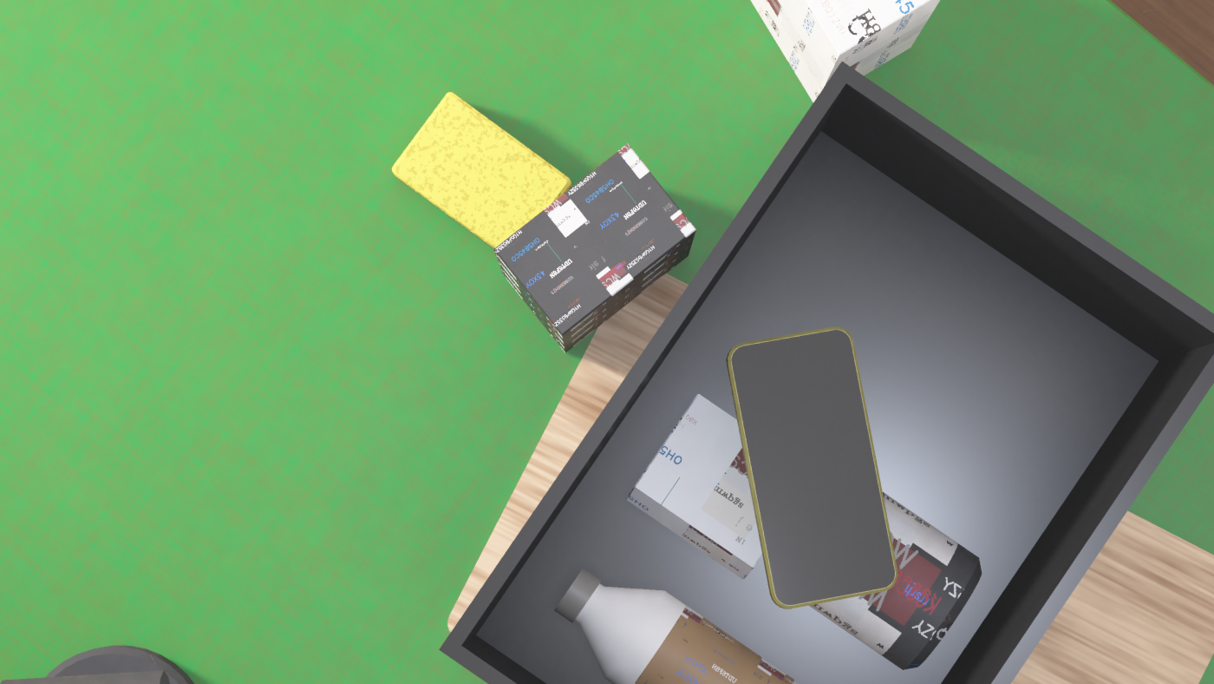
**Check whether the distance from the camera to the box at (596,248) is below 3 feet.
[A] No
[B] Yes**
A

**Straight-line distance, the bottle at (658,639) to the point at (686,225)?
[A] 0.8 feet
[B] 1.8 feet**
A

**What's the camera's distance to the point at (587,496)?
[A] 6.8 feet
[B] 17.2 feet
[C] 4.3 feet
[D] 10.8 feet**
A

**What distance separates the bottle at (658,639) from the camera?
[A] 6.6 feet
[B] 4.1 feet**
A

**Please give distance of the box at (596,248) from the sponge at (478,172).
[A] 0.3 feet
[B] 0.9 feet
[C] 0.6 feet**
C

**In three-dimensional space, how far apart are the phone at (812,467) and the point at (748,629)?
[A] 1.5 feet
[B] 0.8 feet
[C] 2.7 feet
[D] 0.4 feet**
D

